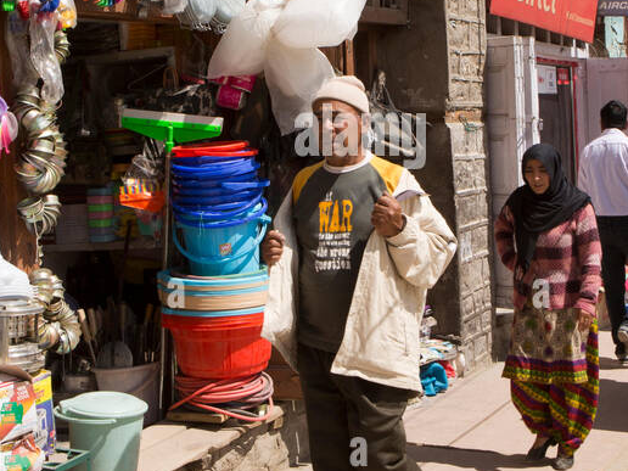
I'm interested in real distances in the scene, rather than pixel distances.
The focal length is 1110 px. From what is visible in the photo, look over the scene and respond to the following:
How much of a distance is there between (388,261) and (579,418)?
2.29 metres

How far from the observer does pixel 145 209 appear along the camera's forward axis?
586cm

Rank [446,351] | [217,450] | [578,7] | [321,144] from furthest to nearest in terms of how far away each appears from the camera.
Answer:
[578,7]
[446,351]
[217,450]
[321,144]

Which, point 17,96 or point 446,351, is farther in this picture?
point 446,351

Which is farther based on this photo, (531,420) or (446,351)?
(446,351)

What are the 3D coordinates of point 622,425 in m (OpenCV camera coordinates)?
(1.99, 1.22, 7.11)

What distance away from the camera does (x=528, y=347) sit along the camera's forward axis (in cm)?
621

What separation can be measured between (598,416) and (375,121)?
254cm

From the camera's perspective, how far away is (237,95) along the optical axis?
6.19 metres

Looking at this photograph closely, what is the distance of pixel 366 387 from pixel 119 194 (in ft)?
7.30

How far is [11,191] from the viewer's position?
16.5 feet

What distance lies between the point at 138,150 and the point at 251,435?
1714 mm

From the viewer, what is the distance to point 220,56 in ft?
19.4

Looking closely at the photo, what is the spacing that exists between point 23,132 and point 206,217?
3.79 feet

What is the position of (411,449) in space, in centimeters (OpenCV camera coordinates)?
(59, 127, 662)

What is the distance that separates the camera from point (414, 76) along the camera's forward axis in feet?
28.1

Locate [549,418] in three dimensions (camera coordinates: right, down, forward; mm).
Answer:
(1314, 1015, 6157)

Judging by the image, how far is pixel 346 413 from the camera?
442 centimetres

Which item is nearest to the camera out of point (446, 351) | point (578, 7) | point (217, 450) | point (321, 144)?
point (321, 144)

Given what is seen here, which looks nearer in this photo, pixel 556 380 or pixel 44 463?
pixel 44 463

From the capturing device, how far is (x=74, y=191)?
20.8 feet

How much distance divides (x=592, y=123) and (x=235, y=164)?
22.2 feet

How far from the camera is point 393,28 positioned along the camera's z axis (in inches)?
340
